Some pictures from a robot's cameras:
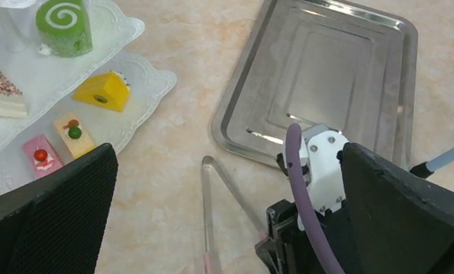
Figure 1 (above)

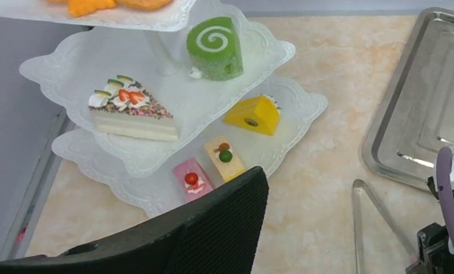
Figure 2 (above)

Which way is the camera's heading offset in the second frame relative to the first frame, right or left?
left
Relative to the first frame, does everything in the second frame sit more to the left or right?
right
